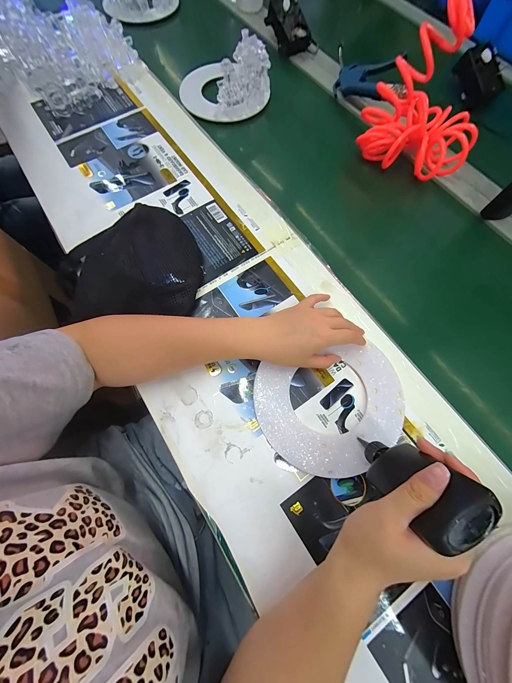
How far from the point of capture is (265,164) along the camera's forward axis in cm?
58.0

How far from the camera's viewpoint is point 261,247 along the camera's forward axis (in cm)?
41.2

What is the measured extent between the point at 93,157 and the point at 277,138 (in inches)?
15.27

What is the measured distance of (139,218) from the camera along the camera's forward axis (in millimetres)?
370

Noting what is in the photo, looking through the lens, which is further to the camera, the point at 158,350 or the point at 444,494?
the point at 158,350

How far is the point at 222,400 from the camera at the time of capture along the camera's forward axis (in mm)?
335

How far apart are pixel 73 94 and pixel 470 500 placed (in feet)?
2.84

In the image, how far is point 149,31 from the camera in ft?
2.08

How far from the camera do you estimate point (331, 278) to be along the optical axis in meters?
0.39

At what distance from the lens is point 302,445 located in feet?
1.02

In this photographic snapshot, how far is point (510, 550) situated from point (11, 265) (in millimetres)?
768

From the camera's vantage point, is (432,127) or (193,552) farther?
(432,127)

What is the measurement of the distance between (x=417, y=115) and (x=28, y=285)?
2.474 feet

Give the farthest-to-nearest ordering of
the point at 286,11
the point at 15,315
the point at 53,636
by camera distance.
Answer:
the point at 286,11 → the point at 15,315 → the point at 53,636

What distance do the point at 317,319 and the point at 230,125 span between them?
0.49 m

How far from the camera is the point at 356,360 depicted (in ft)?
1.14

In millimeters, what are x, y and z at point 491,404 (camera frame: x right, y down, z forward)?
(548, 146, 575)

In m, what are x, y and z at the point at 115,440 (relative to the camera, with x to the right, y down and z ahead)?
(-0.260, 0.183, 0.460)

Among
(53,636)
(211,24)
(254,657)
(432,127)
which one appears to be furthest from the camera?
(211,24)

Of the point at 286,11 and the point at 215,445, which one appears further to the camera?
the point at 286,11

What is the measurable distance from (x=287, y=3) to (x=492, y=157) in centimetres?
59.6

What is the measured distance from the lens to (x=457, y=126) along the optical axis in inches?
17.18

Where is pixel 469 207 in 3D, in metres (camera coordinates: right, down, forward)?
(0.395, -0.248, 0.458)
